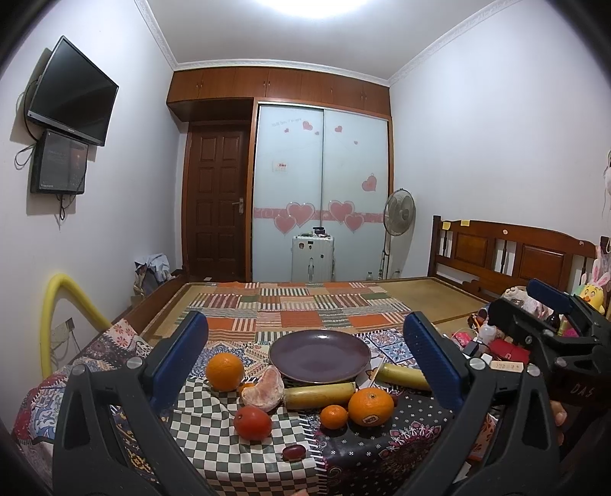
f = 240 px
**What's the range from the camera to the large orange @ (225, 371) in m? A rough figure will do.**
0.3 meters

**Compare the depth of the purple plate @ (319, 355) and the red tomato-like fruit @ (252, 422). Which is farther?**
The purple plate

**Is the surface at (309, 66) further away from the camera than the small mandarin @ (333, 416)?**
Yes

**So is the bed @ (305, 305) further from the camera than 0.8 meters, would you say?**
Yes

